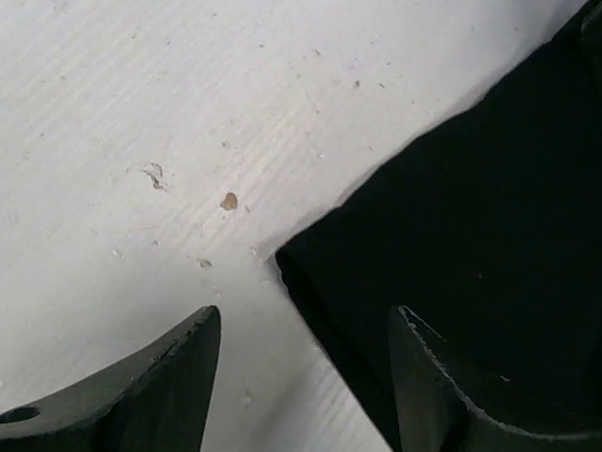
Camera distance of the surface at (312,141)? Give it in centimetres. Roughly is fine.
19cm
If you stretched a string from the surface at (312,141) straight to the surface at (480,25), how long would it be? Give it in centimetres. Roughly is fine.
10cm
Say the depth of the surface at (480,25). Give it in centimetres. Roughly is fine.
22cm
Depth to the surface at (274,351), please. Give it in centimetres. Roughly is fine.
17cm
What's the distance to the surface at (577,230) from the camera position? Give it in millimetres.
208mm
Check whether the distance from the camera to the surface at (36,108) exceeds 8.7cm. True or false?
true
